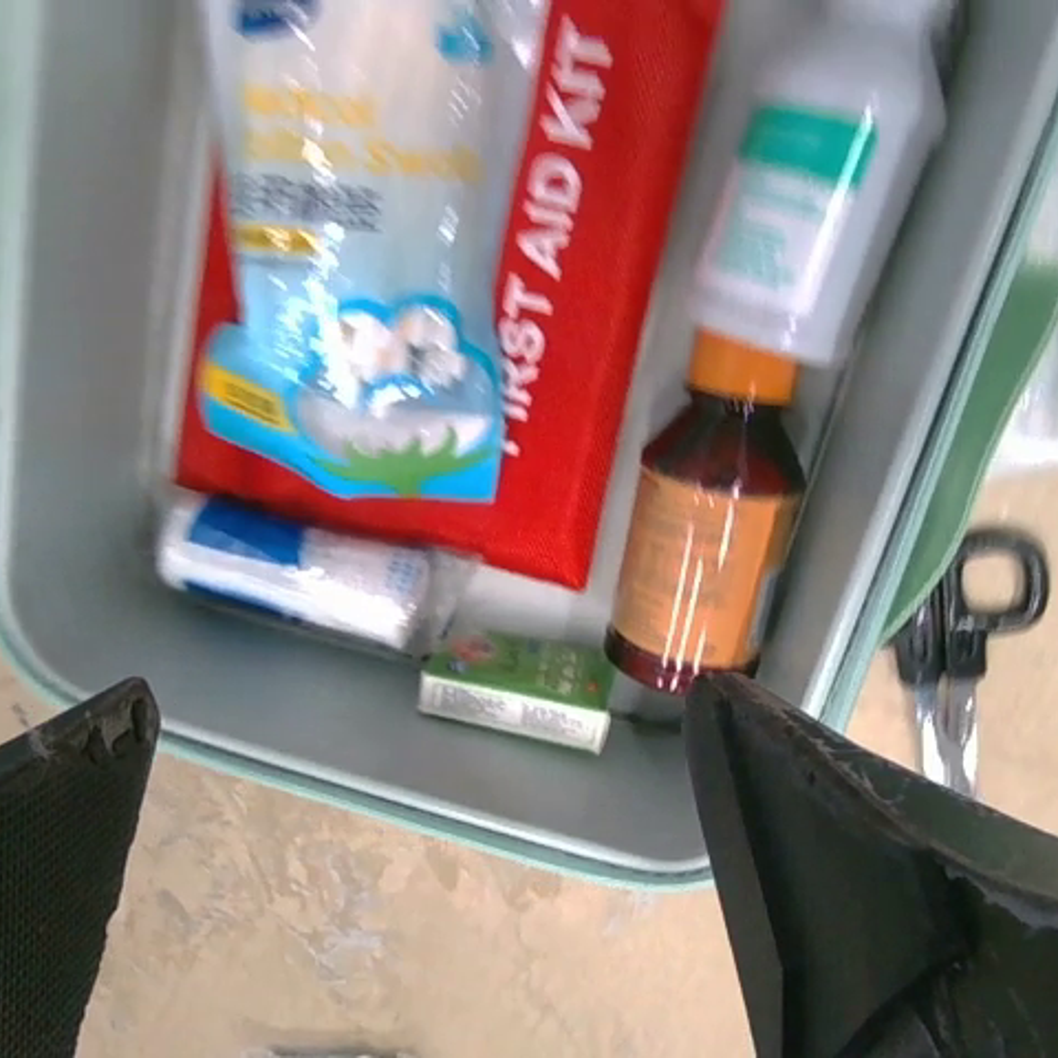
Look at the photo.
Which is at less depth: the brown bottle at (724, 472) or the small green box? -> That's the brown bottle.
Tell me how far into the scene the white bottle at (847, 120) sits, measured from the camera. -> About 21.2 centimeters.
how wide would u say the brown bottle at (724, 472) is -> 4.1 centimeters wide.
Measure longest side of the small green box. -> About 5.5 centimeters.
